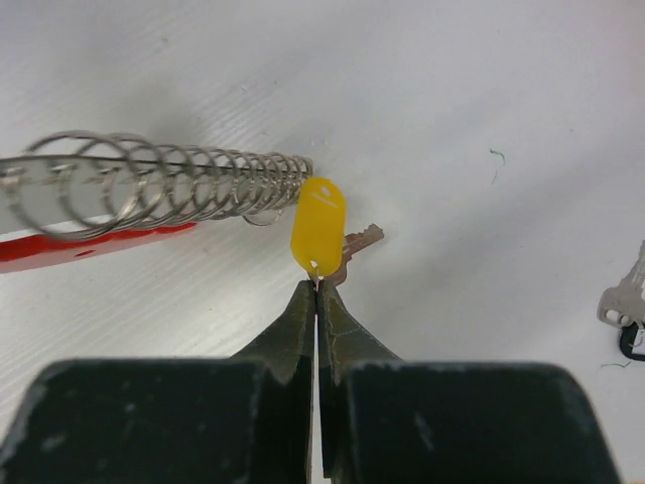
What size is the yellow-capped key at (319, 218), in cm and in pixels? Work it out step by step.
True size ≈ 4.0 cm
Endpoints: (313, 276), (324, 178)
Size in pixels = sqrt((324 - 313)^2 + (276 - 178)^2) = 99 px
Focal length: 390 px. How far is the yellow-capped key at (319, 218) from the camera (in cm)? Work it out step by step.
Distance from the camera = focal length * true size / size in pixels = 390 * 4.0 / 99 = 15.8 cm
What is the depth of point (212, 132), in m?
0.196
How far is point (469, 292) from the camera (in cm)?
20.9
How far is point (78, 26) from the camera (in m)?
0.189
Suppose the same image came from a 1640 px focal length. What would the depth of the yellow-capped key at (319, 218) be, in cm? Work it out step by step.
Distance from the camera = focal length * true size / size in pixels = 1640 * 4.0 / 99 = 66.3 cm
